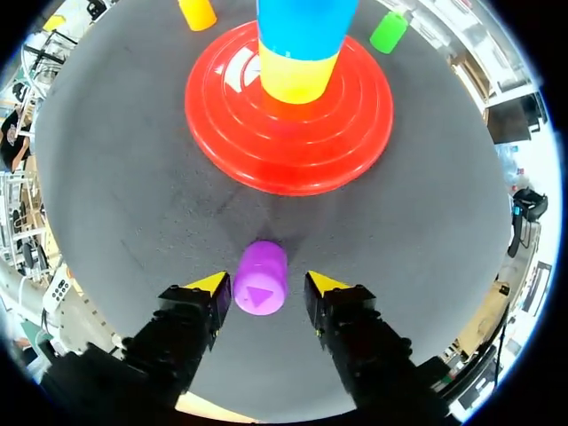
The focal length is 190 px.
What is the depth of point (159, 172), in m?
0.143
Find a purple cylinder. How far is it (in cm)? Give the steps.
Pixel: (259, 267)
Opposite edges: (234, 278), (287, 278)
Apparent span = 287 - 234 = 53 px
Real span ~ 3.1 cm
Depth = focal length * real span / apparent span = 190 * 3.1 / 53 = 11.1 cm
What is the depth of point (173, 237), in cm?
14.8
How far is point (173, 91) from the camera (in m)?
0.134
